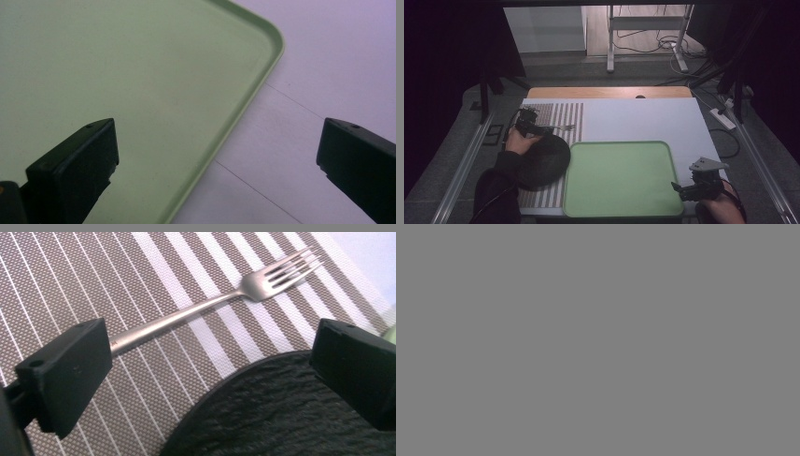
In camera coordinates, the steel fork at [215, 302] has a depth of 146 mm.
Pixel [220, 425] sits 108 mm from the camera.
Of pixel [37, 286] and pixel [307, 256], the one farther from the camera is pixel [307, 256].
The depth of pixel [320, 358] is 84 mm.
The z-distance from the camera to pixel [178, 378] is 128 mm.
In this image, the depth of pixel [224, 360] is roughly 135 mm.
